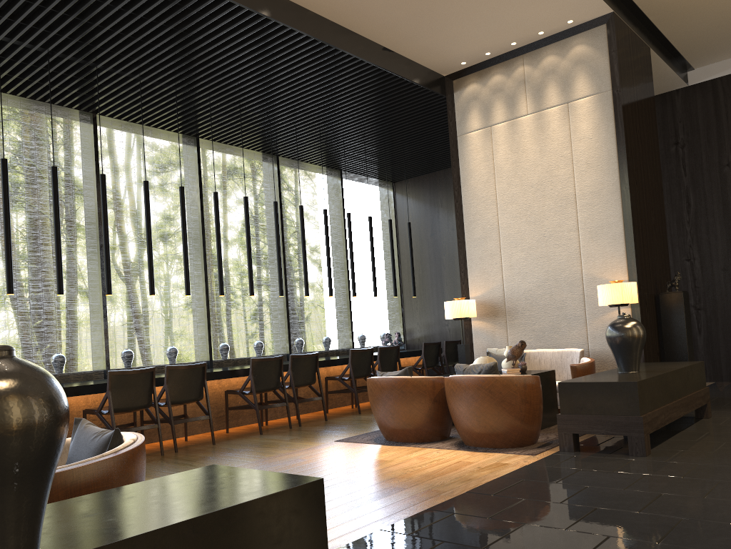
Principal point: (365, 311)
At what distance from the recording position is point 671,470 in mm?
3907

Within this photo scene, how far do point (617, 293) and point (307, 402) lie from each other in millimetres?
4204

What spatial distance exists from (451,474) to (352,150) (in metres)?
6.88

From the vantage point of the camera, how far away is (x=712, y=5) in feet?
23.2

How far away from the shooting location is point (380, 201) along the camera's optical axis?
12.5 metres

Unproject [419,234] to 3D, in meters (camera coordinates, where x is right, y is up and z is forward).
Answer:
(1.02, 1.48, 11.99)

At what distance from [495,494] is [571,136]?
4722mm

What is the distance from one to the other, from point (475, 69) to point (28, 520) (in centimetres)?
752

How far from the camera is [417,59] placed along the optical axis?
747 cm

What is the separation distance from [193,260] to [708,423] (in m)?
6.67

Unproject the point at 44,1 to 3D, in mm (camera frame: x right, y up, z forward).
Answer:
(-2772, 2682, 5459)

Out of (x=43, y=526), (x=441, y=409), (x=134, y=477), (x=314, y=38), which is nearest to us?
(x=43, y=526)

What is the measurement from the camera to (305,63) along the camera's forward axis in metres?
6.87

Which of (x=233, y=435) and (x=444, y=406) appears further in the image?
(x=233, y=435)

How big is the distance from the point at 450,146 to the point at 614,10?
2.30 metres

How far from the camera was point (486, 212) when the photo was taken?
7.66 metres

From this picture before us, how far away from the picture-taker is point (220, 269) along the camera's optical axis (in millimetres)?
7599

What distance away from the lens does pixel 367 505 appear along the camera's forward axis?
3622mm

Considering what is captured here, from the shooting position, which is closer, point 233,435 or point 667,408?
point 667,408

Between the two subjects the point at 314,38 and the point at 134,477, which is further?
the point at 314,38

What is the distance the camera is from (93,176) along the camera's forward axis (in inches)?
306

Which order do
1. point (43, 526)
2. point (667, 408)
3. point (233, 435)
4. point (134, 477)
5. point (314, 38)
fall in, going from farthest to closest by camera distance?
point (233, 435) → point (314, 38) → point (667, 408) → point (134, 477) → point (43, 526)

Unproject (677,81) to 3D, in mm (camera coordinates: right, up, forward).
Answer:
(4327, 3184, 8756)
